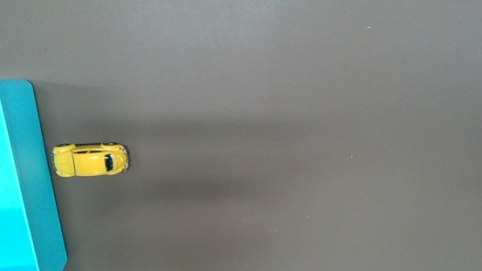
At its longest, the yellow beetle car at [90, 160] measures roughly 108 millimeters.
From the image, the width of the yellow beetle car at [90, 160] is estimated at 46 millimeters.
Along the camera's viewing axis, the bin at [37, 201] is 463 millimeters out.
